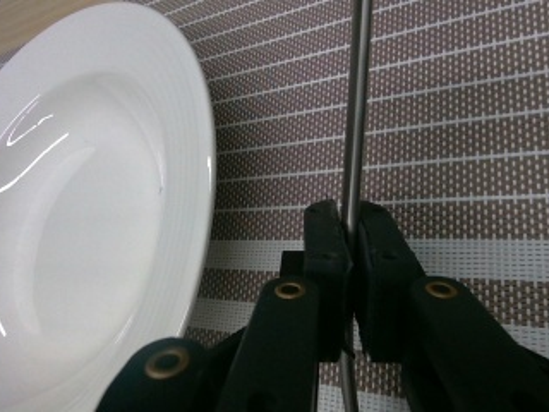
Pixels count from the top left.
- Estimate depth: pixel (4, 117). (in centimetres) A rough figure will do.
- 21 cm
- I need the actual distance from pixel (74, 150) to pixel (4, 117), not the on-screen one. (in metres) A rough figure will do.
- 0.04 m
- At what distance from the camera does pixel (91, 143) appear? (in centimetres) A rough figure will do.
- 20 cm
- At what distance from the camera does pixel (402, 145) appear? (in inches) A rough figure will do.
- 5 in
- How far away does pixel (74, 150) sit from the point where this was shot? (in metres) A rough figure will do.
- 0.21 m
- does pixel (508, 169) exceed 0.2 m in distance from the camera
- No
